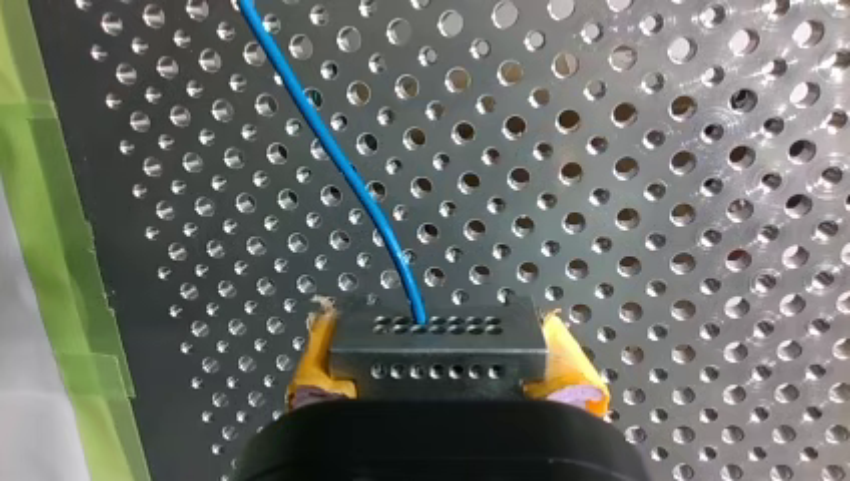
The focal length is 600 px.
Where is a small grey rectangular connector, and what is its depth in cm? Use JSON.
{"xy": [468, 355], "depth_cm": 11.6}
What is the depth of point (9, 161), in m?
0.28
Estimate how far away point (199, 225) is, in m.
0.28
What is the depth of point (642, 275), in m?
0.24
